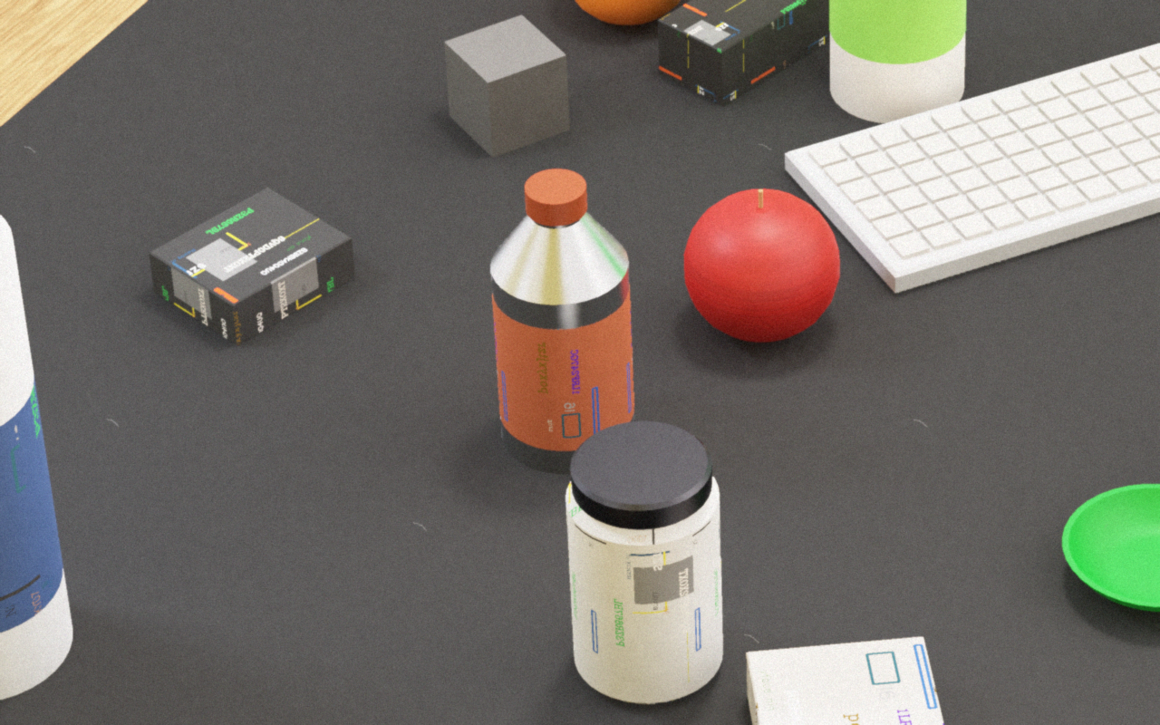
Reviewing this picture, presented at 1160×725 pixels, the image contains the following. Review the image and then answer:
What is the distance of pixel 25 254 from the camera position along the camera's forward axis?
2.206 meters

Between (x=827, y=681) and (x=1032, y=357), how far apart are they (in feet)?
0.990

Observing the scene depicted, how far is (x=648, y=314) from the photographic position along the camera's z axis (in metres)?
2.140

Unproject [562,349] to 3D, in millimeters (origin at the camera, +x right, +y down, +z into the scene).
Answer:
(-9, -6, 1988)

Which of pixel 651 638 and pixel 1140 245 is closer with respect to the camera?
pixel 651 638

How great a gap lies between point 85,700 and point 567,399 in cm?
28.3

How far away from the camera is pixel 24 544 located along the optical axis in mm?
1878

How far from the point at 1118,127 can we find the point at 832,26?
170 mm

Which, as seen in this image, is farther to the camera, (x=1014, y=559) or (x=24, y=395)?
(x=1014, y=559)

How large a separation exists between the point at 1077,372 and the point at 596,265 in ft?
0.905

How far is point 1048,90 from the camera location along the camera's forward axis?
2.263m

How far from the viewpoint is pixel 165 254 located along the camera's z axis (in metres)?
2.154

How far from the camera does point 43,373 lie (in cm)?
212.0

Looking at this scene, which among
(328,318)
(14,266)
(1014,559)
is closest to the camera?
(14,266)

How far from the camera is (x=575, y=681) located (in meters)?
1.912

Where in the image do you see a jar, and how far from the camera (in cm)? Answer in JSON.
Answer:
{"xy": [644, 562], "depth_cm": 183.7}

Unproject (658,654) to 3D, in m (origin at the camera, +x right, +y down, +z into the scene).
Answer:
(0.036, 0.135, 1.872)

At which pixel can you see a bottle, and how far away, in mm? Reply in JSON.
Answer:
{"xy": [560, 326], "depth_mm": 1980}

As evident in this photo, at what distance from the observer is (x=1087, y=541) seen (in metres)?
1.963
